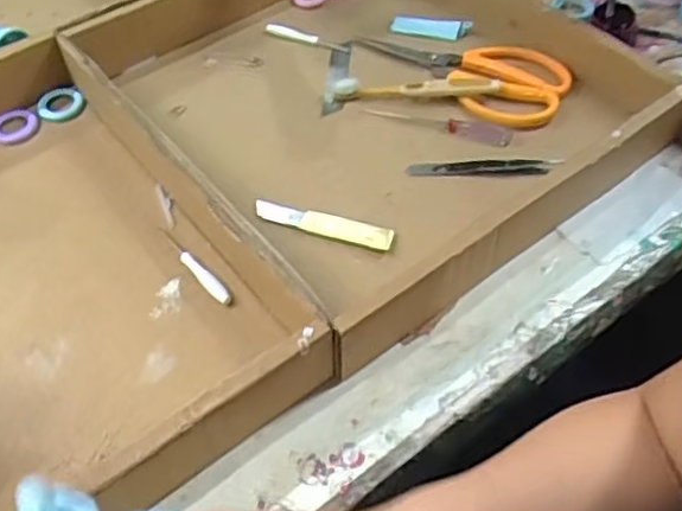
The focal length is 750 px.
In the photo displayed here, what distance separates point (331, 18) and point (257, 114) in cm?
17.6

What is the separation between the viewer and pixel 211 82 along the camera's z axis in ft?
2.119

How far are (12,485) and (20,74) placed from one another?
336mm

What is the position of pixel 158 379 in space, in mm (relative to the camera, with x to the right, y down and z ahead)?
(-112, 76, 469)

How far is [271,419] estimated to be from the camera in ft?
1.476

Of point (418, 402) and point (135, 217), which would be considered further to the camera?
point (135, 217)

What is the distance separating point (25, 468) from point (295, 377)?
0.526 ft

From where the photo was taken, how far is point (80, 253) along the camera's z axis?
0.526 m

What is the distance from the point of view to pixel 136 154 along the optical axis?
58.3 centimetres

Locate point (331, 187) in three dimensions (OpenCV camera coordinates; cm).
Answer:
(-0.7, -5.1, 56.4)

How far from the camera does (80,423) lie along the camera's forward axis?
0.447m

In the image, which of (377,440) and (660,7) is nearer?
(377,440)

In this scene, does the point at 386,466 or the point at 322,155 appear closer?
the point at 386,466

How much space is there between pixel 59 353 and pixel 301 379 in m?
0.156

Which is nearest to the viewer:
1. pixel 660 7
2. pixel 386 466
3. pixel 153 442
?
pixel 153 442

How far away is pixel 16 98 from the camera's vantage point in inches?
24.22

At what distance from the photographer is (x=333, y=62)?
655 millimetres

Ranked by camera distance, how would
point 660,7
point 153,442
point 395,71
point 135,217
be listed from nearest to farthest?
point 153,442, point 135,217, point 395,71, point 660,7

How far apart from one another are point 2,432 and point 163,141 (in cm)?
21.3

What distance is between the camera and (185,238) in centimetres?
53.4

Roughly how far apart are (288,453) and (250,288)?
0.371 ft

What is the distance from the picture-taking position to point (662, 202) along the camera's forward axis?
556mm

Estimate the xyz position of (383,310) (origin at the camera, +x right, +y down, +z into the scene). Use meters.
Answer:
(0.025, 0.032, 0.444)
